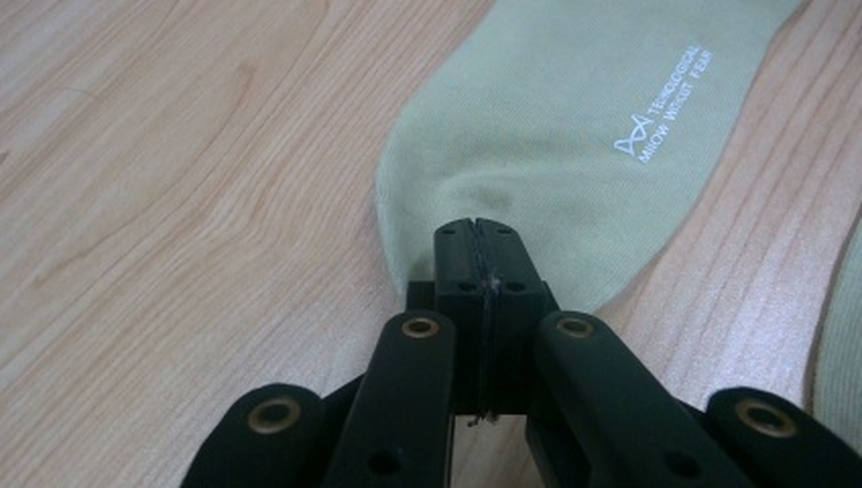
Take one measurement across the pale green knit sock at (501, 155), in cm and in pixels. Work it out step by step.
True size ≈ 8.9 cm
Endpoints: (383, 155), (718, 155)
Size in the image = 718 - 383 = 335 px
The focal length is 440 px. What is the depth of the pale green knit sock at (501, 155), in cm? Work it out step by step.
Depth = focal length × true size / size in the image = 440 × 8.9 / 335 = 11.7 cm
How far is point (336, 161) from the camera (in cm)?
13.6
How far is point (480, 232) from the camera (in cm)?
9.5
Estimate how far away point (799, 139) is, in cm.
11.5
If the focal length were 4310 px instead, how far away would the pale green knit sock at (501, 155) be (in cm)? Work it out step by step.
Depth = focal length × true size / size in the image = 4310 × 8.9 / 335 = 114.5 cm
